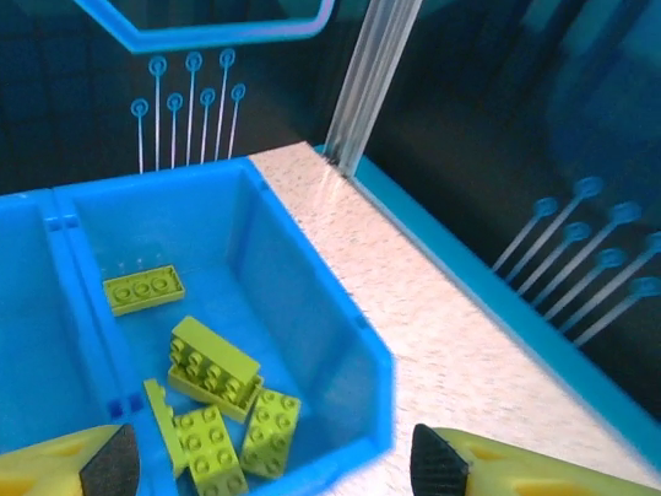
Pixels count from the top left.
left or right to line up w/ the blue tray at 259,284?
=> Left.
From the tips of the fingers, how far is it to the lime-green lego at 275,415 in cm?
=> Around 26.7 cm.
how far forward along the tool axis is the blue tray at 259,284 relative to the finger tips
(Unit: cm)
=> Around 28.9 cm.
from the fingertips, is the small green brick at 217,476 under 38 cm away
Write 1 for yes and 0 for no.
=> 1
